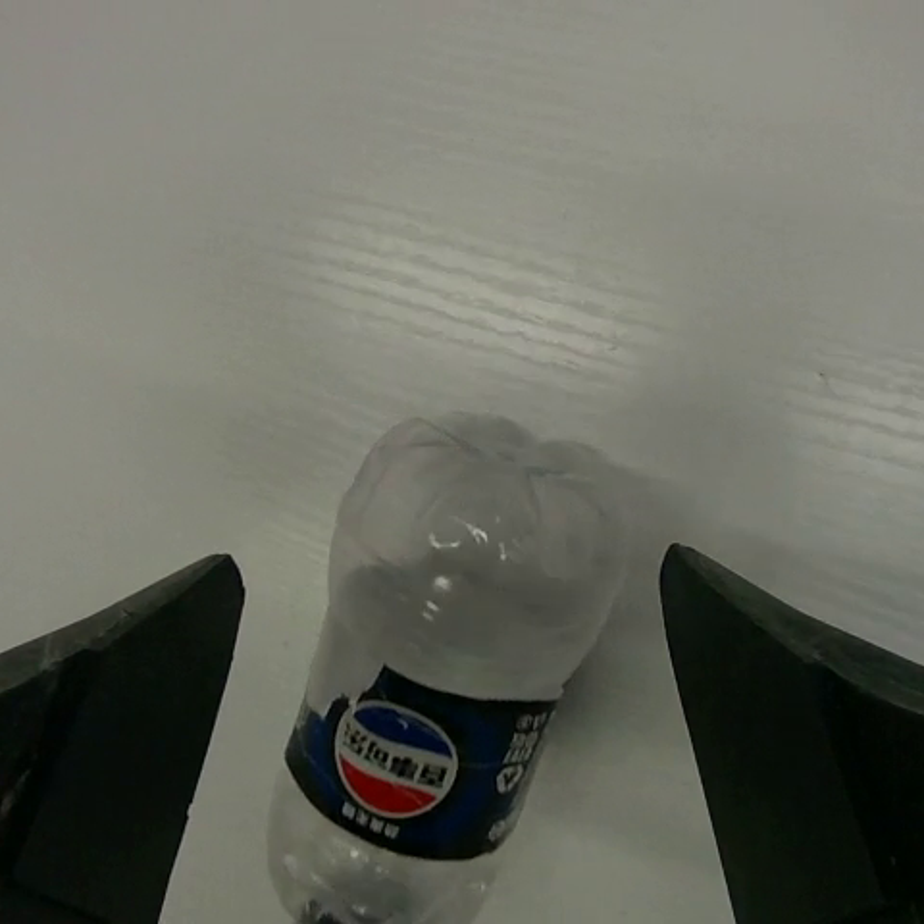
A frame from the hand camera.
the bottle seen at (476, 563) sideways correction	Right 5 millimeters.
